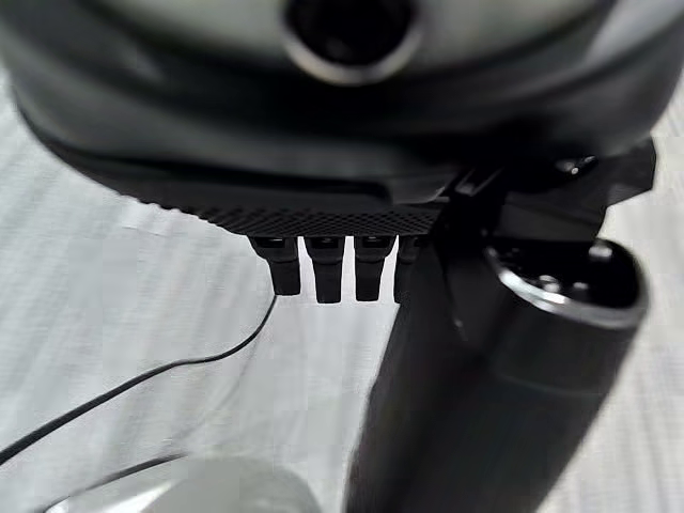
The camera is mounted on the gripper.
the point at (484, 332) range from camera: 3 inches
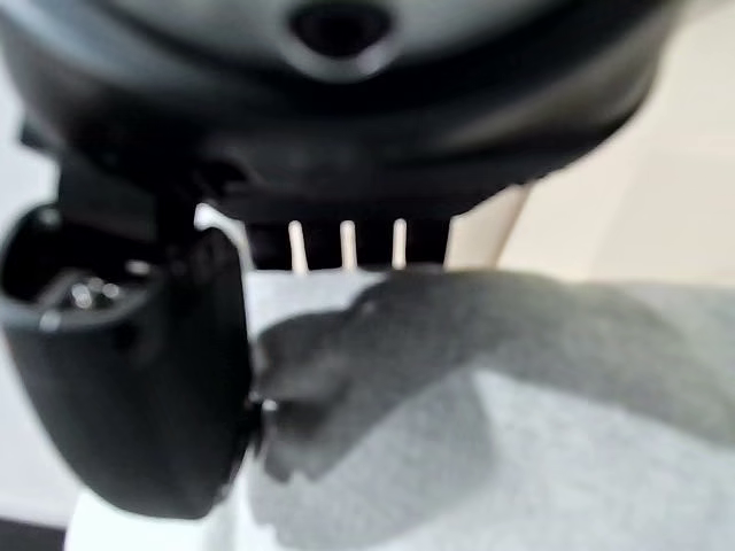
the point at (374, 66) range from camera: 2 inches
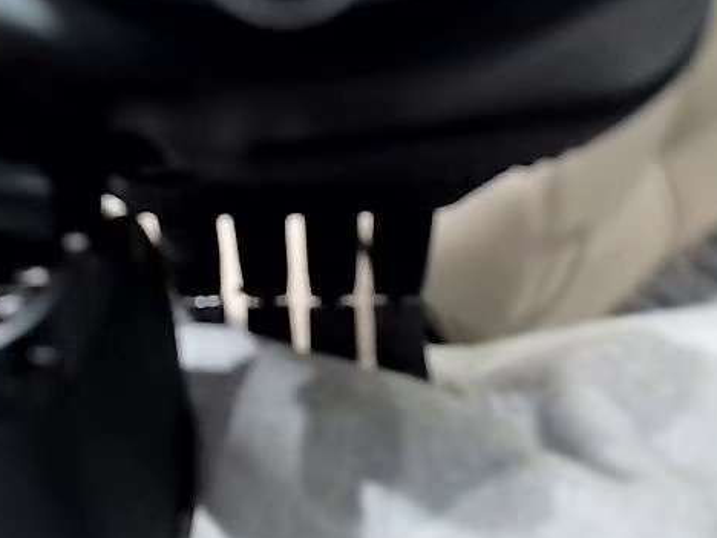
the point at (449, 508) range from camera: 4 inches
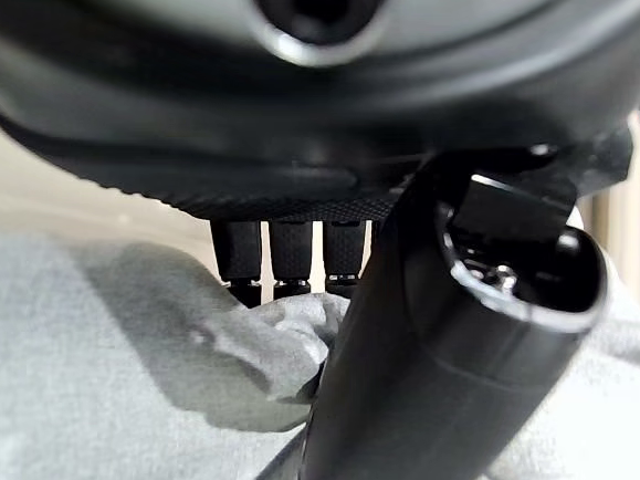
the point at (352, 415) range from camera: 4 inches
